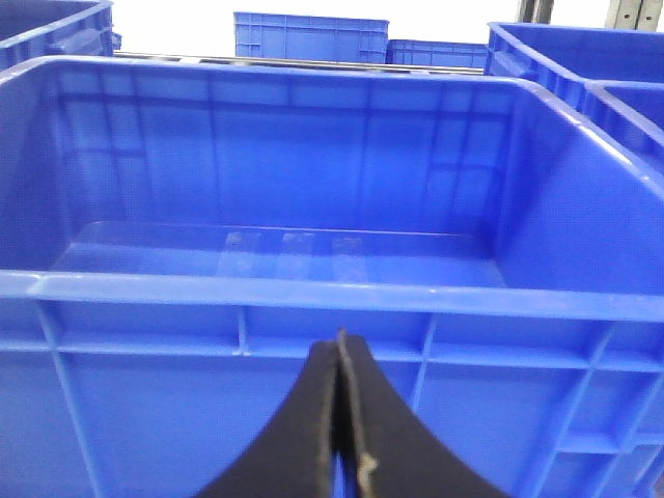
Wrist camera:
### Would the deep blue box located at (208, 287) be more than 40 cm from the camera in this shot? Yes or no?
No.

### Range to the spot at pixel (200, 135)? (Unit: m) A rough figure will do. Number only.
0.45

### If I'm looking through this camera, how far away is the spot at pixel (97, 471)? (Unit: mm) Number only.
213

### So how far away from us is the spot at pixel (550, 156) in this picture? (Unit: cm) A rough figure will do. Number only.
37

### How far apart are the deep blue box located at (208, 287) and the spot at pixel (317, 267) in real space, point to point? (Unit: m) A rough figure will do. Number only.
0.29

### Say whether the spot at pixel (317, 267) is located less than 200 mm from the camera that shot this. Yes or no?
No.

